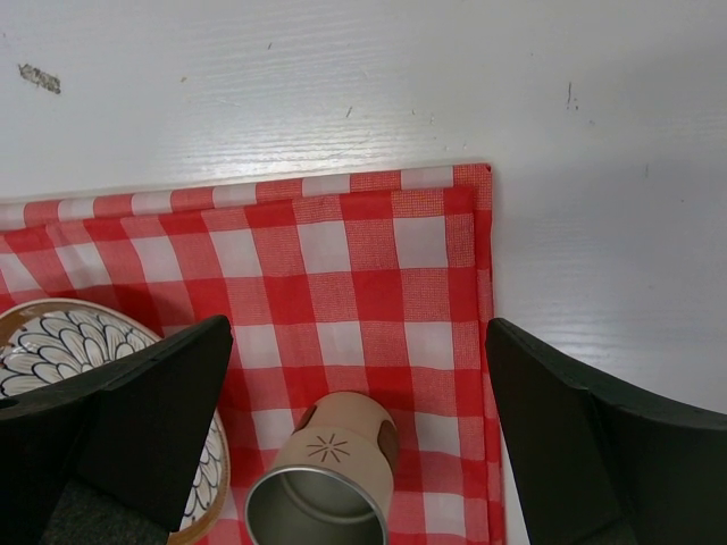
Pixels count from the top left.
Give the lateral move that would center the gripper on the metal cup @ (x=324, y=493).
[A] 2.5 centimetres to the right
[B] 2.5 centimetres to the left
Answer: B
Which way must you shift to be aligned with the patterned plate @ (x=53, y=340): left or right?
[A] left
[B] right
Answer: A
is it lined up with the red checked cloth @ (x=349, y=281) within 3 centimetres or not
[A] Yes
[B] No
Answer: B
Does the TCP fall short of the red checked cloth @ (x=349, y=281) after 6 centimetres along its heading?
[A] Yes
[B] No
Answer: A
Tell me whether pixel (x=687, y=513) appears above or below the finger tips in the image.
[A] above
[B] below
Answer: B
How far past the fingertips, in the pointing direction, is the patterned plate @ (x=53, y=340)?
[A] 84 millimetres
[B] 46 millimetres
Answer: A
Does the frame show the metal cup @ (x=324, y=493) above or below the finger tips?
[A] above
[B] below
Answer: B
